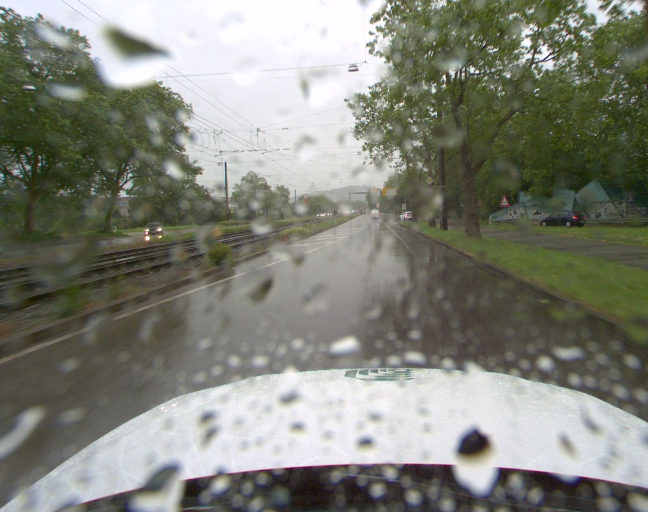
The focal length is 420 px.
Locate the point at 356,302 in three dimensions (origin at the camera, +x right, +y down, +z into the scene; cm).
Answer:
(59, 76, 713)

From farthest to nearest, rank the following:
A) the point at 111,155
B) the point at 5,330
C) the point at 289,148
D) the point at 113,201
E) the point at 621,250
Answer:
the point at 113,201
the point at 111,155
the point at 289,148
the point at 621,250
the point at 5,330

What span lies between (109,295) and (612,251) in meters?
14.4

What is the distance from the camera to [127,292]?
26.1 feet

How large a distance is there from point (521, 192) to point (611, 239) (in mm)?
31003

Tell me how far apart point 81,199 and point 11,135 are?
8.66 metres

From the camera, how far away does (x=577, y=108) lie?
735 inches

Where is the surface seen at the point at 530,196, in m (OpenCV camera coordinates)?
(23.23, -6.54, 43.72)

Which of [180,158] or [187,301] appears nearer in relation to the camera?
[187,301]

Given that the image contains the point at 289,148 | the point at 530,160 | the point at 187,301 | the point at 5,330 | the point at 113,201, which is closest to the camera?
the point at 5,330

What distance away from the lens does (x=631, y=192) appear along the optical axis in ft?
105

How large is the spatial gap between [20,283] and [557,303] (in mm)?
11674

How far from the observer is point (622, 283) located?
6435mm

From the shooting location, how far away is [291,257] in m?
14.4

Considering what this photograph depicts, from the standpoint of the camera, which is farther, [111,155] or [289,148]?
[111,155]

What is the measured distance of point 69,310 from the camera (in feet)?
21.2

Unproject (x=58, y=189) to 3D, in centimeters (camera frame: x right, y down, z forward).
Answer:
(-2598, -680, 4457)

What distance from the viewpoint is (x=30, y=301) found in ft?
27.5

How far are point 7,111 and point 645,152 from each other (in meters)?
47.4

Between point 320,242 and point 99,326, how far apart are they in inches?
590

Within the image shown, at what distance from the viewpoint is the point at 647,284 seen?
616 cm

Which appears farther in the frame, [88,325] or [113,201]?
[113,201]

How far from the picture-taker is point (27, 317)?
7.05m
